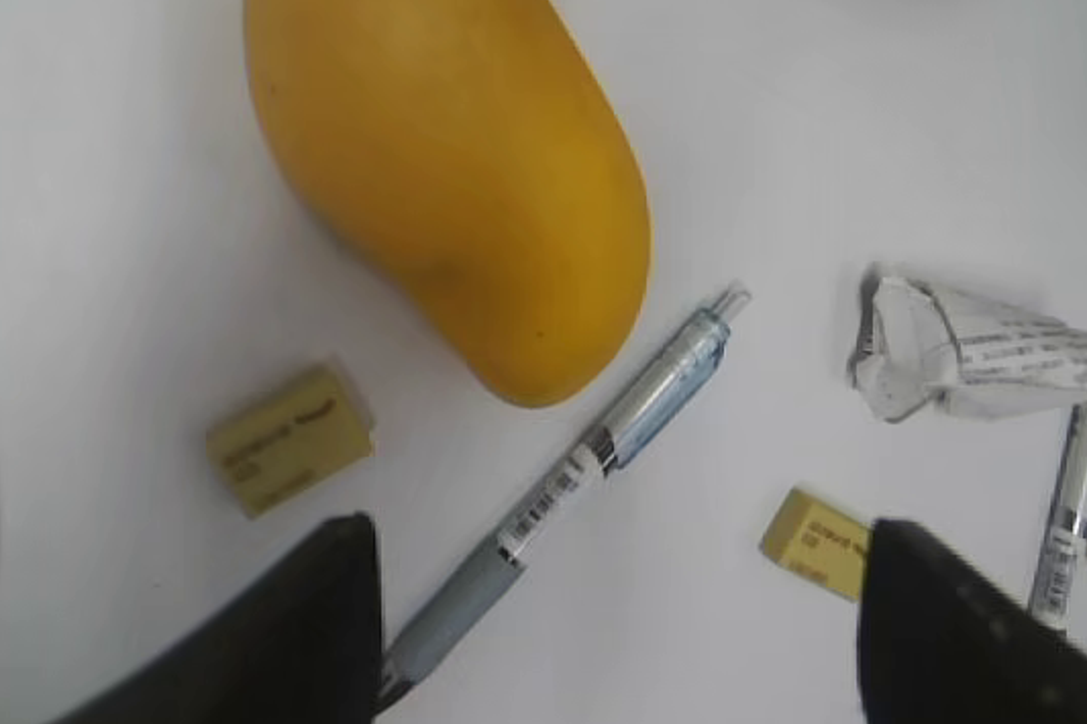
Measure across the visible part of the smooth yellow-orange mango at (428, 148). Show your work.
Real size ≈ 6.4 cm
Edge pixels: (341, 234), (560, 20)
Size in the image = √((560 − 341)² + (234 − 20)²) = 306 px
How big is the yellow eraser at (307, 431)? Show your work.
Real size ≈ 3.3 cm
Edge pixels: (225, 481), (353, 404)
Size in the image = √((353 − 225)² + (481 − 404)²) = 149 px
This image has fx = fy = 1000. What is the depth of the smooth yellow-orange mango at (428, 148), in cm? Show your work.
Distance from the camera = focal length × real size ÷ size in the image = 1000 × 6.4 ÷ 306 = 20.9 cm
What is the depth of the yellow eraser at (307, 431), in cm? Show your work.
Distance from the camera = focal length × real size ÷ size in the image = 1000 × 3.3 ÷ 149 = 22.1 cm
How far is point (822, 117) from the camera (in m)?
0.28
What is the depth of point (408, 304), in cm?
24.9
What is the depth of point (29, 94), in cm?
21.1
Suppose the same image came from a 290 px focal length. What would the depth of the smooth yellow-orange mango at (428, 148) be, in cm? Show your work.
Distance from the camera = focal length × real size ÷ size in the image = 290 × 6.4 ÷ 306 = 6.1 cm
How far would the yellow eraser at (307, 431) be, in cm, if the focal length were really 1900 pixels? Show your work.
Distance from the camera = focal length × real size ÷ size in the image = 1900 × 3.3 ÷ 149 = 42.1 cm
